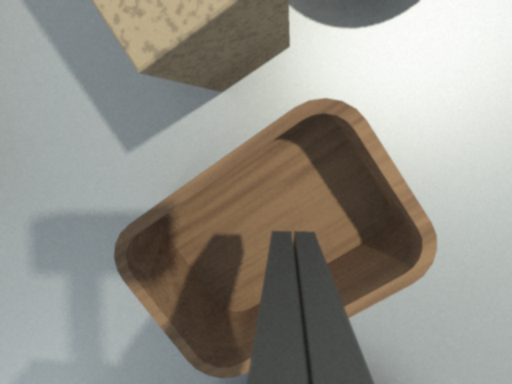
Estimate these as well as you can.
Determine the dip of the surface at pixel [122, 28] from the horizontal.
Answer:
approx. 0 degrees
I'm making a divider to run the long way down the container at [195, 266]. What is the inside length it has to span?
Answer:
approx. 125 millimeters
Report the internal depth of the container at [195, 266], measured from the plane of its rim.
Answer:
approx. 52 millimeters
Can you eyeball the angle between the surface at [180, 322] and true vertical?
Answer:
approx. 0 degrees
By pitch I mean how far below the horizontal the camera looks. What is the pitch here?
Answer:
approx. 76 degrees
